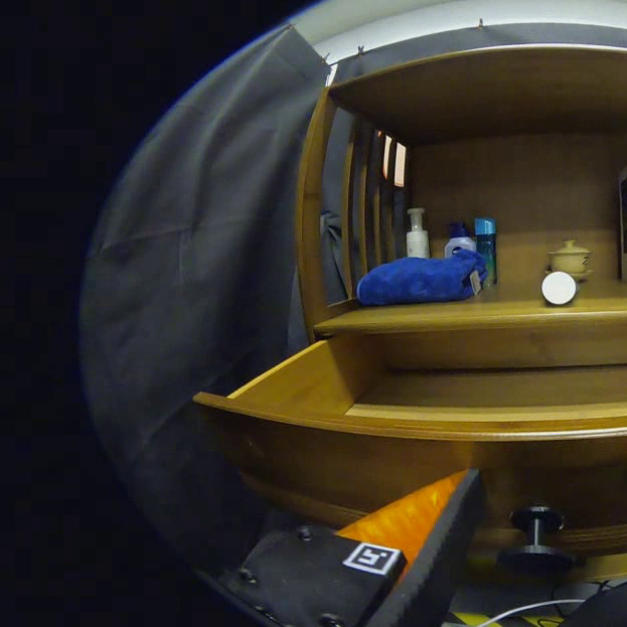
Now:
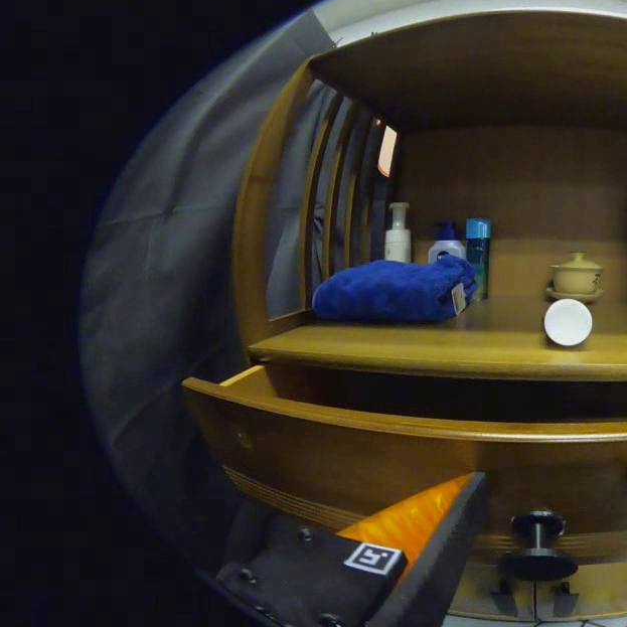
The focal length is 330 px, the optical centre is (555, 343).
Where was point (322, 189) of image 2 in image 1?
[355, 200]
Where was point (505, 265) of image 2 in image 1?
[510, 254]
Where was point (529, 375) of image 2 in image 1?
[534, 323]
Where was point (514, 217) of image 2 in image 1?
[514, 215]
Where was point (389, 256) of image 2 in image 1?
[412, 253]
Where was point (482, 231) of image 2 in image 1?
[488, 228]
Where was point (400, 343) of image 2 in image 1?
[438, 312]
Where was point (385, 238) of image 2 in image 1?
[407, 238]
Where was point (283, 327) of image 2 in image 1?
[337, 312]
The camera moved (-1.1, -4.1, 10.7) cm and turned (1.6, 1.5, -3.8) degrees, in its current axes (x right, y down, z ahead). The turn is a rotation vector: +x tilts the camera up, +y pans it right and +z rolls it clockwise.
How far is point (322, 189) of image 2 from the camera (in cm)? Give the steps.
Same point in image 1: (355, 200)
Lens distortion: too large to triangulate
Estimated depth ≈ 29.6 cm
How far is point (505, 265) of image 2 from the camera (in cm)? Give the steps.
Same point in image 1: (510, 254)
Lens distortion: too large to triangulate
Estimated depth ≈ 56.7 cm
